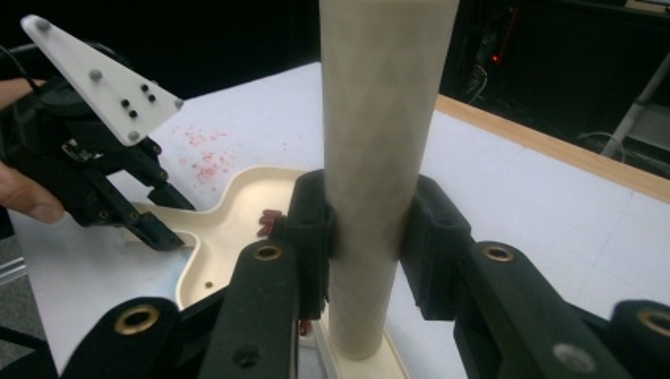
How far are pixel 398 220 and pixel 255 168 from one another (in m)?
0.278

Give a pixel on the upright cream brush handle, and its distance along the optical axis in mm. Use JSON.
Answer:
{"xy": [380, 119], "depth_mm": 67}

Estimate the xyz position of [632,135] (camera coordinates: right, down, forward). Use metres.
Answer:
(1.196, -0.217, 1.366)

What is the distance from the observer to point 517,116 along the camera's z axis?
5.981 feet

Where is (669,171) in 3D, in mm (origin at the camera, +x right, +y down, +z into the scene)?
(1501, -80, 1532)

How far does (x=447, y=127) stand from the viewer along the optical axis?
471mm

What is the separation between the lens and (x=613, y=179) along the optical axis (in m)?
0.421

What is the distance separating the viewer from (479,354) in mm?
68

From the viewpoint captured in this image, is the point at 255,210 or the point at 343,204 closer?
the point at 343,204

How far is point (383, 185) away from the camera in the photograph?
77 mm

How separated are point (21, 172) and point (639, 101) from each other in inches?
69.03

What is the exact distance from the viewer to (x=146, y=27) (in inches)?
40.20

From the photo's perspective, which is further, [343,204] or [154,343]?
[343,204]

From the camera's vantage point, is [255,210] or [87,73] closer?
[87,73]

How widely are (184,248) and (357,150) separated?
0.848ft

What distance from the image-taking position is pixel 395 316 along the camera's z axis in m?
0.246

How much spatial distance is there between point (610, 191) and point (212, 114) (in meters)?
0.491

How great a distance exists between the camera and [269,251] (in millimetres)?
72
